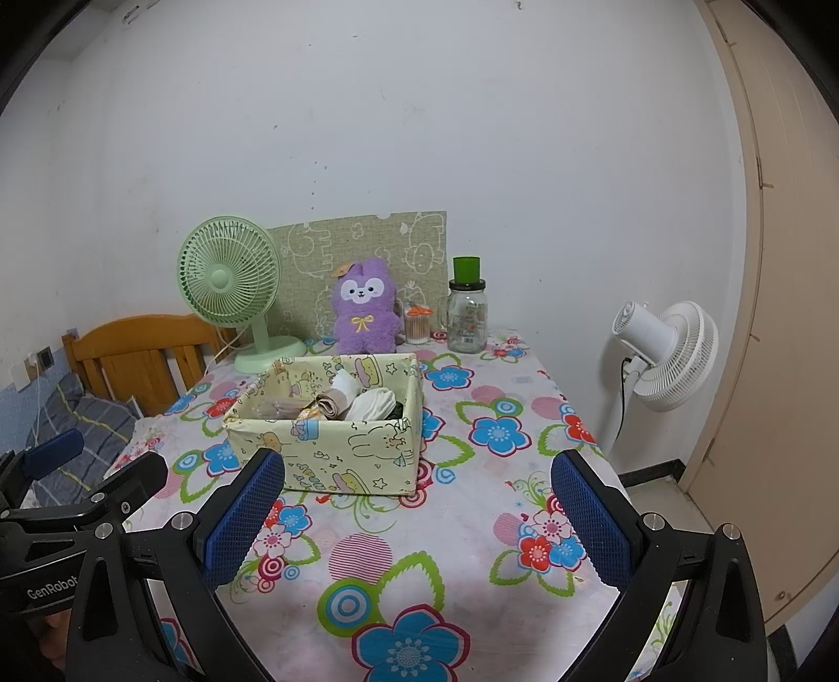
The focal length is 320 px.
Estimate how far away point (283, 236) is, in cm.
68.1
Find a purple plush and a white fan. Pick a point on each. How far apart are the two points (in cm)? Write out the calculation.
Purple plush: at (368, 325), depth ≈ 62.9 cm
White fan: at (674, 347), depth ≈ 57.3 cm
Offset in the image plane ≈ 69.4 cm
Depth offset = 62.9 - 57.3 = 5.6 cm
Distance = sqrt(offset in the image plane^2 + depth offset^2) = sqrt(69.4^2 + 5.6^2) = 69.6 cm
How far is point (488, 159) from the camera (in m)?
0.616
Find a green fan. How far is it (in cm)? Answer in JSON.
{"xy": [228, 264], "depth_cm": 48.5}
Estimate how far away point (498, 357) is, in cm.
62.1
